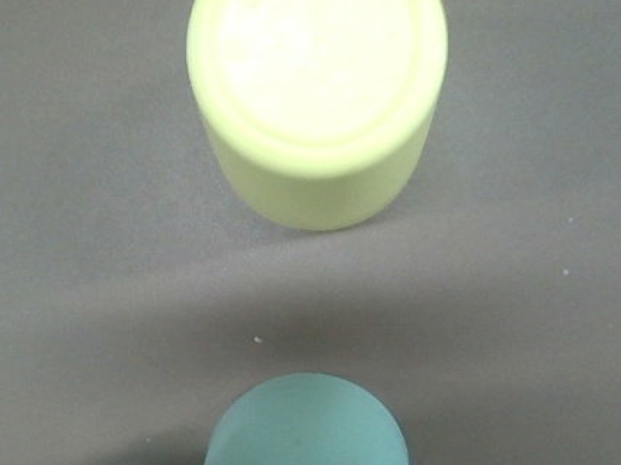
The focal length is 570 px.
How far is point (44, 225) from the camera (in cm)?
20.6
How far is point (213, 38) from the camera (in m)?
0.117
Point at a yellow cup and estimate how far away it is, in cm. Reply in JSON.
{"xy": [317, 79], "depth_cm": 11.7}
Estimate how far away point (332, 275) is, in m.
0.203
